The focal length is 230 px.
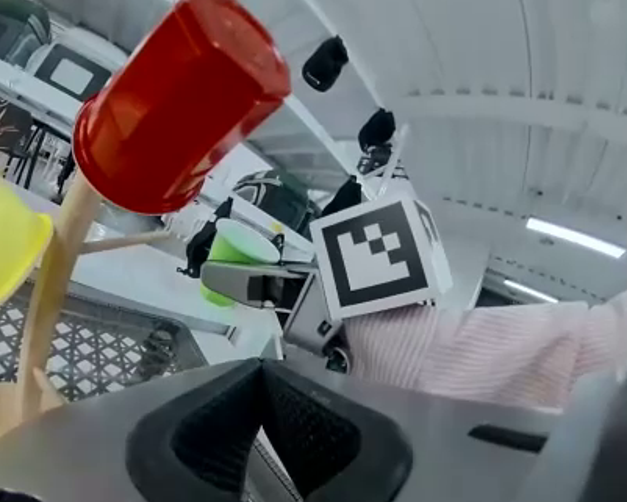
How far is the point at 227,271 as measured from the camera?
183mm

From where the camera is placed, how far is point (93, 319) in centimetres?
31.5

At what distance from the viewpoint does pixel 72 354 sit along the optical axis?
0.724ft

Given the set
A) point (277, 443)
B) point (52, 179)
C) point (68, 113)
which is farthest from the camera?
point (52, 179)

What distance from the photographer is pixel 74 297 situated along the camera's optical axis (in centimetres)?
31.1

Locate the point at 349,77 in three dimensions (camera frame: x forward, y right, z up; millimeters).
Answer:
(1005, 209, 827)

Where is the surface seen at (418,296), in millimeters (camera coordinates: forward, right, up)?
(130, 58, -25)

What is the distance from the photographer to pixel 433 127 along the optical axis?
233.9cm

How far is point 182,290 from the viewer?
2.503 ft

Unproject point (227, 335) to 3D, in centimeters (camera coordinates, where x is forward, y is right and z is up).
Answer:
(160.0, -61.1, -63.3)

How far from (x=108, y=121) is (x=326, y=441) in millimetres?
136

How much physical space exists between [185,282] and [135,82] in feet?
3.134

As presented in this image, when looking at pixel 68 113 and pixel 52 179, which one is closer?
pixel 68 113

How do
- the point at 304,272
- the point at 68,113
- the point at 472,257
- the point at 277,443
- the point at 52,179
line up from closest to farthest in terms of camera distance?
the point at 277,443
the point at 304,272
the point at 68,113
the point at 52,179
the point at 472,257

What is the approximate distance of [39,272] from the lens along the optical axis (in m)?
0.078

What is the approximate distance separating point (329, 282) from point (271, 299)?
0.174ft

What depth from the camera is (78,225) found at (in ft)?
0.293

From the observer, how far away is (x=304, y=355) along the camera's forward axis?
16.4cm

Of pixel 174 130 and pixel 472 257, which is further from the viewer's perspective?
pixel 472 257

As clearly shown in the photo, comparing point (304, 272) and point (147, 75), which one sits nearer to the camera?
point (147, 75)

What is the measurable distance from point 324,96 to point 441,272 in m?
1.391

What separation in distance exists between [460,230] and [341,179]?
385.4 centimetres

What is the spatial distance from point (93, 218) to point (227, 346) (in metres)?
1.627
